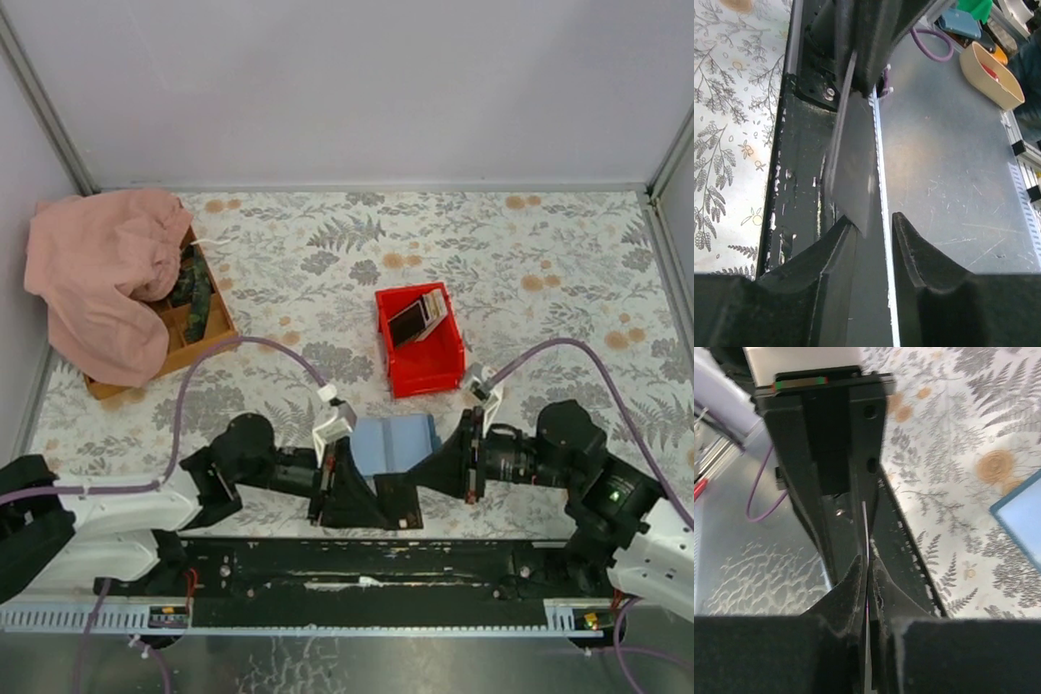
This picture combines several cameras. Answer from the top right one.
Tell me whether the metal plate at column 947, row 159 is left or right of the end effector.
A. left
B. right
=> B. right
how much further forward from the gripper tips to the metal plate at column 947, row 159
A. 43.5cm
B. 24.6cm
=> B. 24.6cm
